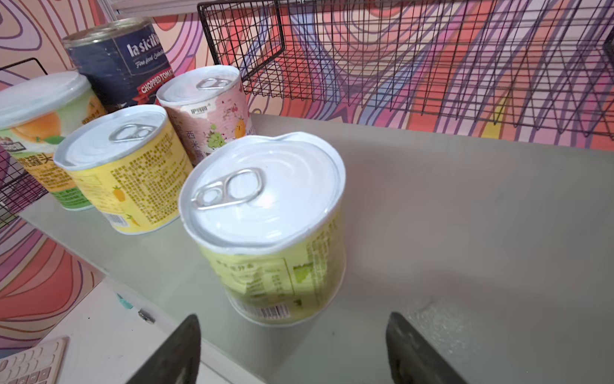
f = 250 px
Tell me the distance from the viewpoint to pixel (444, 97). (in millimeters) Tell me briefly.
It's 383 mm away.

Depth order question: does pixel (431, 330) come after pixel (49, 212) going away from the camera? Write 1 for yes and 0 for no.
0

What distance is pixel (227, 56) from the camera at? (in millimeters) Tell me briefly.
That's 486 mm.

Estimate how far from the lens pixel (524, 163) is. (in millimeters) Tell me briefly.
About 189 mm from the camera.

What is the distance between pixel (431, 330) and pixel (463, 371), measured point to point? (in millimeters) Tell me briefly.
Somewhere around 16 mm.

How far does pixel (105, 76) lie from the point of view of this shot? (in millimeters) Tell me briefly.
202 mm or so.

